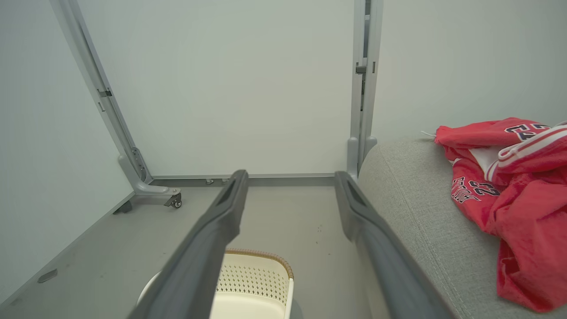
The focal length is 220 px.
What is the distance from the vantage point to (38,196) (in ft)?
1.989

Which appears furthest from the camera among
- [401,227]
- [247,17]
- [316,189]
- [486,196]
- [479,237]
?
[316,189]

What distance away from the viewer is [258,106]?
827 millimetres

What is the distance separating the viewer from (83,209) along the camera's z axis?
0.731 meters

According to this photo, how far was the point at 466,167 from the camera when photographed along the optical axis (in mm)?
335

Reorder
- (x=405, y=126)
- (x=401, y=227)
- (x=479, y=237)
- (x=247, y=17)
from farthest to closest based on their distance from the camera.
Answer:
(x=405, y=126)
(x=247, y=17)
(x=401, y=227)
(x=479, y=237)

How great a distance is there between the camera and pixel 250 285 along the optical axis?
1.769 feet

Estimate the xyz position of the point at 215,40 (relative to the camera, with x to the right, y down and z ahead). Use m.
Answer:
(-0.231, -0.407, 0.736)

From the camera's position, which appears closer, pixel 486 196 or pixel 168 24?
pixel 486 196

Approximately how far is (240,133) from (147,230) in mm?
529

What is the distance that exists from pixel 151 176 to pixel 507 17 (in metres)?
1.474

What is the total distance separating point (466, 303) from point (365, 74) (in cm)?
68.0

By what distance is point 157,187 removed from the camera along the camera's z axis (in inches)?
37.05

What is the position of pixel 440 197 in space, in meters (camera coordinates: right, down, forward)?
(0.241, 0.058, 0.327)

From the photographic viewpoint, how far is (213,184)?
1077mm

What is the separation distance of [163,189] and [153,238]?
8.48 inches

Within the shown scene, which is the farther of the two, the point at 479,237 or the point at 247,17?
the point at 247,17

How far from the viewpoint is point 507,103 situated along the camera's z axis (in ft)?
2.278

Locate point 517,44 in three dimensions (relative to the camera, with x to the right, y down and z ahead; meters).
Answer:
(0.711, -0.350, 0.613)

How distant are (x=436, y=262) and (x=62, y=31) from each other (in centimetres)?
113.8

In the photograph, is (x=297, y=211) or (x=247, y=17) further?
(x=297, y=211)

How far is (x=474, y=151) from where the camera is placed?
12.50 inches

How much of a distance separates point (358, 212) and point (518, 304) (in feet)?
0.813
